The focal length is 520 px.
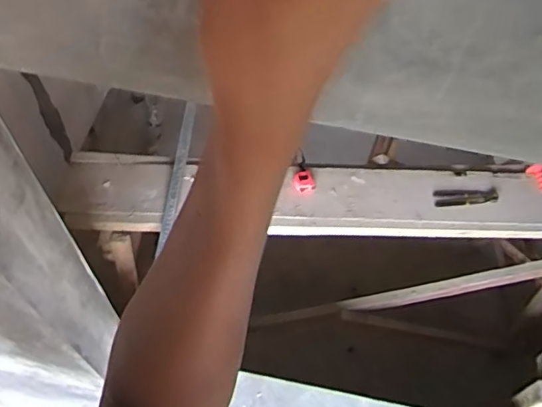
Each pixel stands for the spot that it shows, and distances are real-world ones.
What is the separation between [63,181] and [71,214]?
0.431 ft

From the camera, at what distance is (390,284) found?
1.982 metres

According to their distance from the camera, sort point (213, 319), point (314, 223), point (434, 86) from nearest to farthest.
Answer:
1. point (213, 319)
2. point (434, 86)
3. point (314, 223)

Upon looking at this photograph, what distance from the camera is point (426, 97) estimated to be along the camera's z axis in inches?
12.88

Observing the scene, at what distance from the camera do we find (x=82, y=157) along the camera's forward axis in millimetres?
1803

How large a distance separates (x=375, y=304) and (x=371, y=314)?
41 mm

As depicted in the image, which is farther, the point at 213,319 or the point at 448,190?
the point at 448,190

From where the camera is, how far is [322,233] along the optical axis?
170.7 centimetres

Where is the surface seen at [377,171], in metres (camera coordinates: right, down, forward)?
(0.382, -0.113, 1.869)

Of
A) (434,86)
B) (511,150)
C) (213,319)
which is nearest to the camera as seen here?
(213,319)

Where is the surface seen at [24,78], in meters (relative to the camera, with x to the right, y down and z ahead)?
(-1.068, -0.543, 2.264)

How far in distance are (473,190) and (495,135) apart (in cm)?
157.9

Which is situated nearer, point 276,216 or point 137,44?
point 137,44

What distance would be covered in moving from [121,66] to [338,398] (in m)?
1.376

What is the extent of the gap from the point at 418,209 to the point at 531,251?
0.508 m

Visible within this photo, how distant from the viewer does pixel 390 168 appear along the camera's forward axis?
1894mm

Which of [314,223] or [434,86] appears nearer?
[434,86]

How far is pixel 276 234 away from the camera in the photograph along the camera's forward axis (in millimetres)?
1739

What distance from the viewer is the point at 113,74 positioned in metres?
0.362

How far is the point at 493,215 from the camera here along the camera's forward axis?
5.901ft

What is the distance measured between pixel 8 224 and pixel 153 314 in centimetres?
52.8

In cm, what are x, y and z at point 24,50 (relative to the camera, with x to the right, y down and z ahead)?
(-16.8, -10.5, 35.7)

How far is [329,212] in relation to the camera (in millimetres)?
1738
